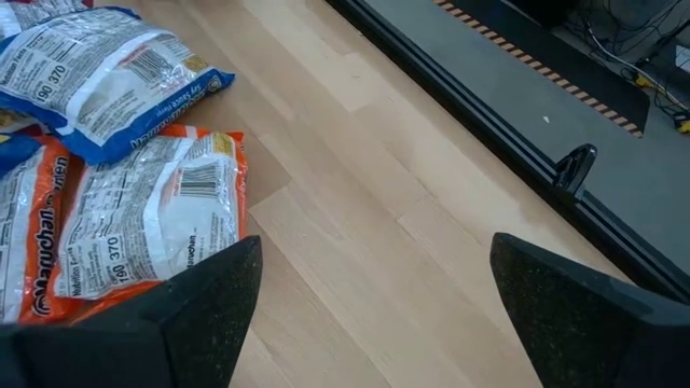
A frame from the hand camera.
<question>Along the viewing direction, how far away is the point at 125,174?</question>
<answer>220 mm.</answer>
<question>How much distance separates the camera from the point at 525,113?</question>
<answer>1796 mm.</answer>
<question>How distant is the point at 525,113 from the point at 438,121?</question>
<answer>1686 mm.</answer>
<question>Estimate how far from the lens the point at 561,181 is.</question>
<answer>335 mm.</answer>
<question>distance from the point at 371,108 to the point at 642,212?</question>
<answer>1904 mm.</answer>
<question>Estimate how far from the lens the point at 438,121 is.</question>
<answer>369 mm.</answer>
